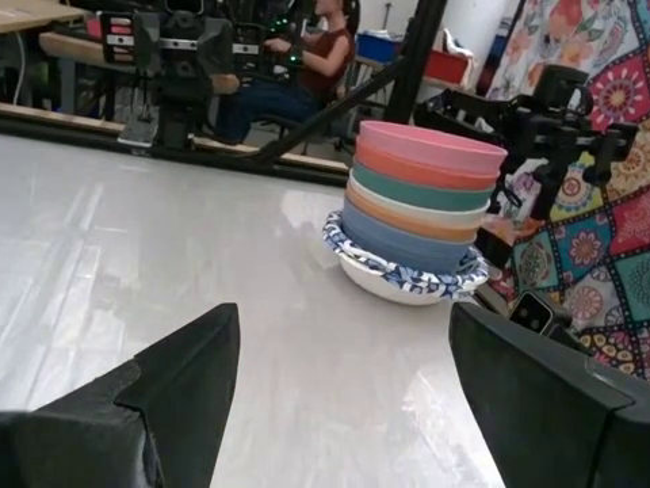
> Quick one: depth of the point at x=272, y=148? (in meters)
0.809m
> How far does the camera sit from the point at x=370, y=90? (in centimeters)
67.4cm
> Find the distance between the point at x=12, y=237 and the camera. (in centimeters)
37.9cm
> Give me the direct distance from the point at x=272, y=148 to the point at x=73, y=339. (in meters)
0.574m
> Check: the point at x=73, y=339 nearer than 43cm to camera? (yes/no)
yes
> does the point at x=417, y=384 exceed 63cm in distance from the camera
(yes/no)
no
